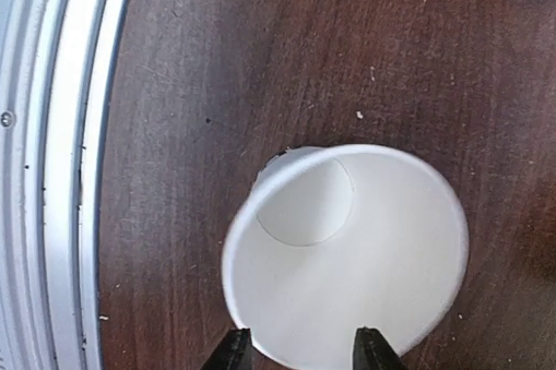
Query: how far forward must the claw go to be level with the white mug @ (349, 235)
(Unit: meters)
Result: 0.109 meters
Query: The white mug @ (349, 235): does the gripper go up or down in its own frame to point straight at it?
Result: down
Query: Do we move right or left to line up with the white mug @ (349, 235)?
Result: right
